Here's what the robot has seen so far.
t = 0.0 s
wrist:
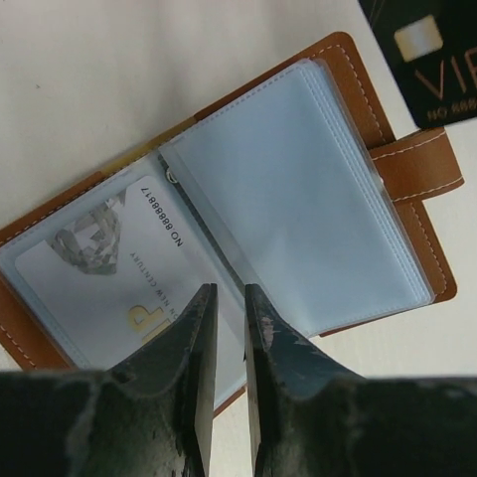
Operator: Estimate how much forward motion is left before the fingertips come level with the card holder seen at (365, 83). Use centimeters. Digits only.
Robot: 3.9
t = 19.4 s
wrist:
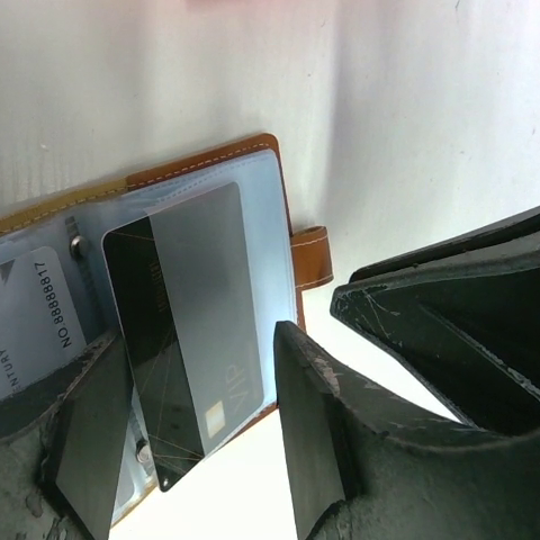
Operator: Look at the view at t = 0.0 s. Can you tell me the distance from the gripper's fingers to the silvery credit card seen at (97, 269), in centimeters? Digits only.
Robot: 4.6
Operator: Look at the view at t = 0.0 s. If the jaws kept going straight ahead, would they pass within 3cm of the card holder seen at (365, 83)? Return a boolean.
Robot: false
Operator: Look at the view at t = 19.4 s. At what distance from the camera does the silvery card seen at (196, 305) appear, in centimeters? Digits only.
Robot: 14.5
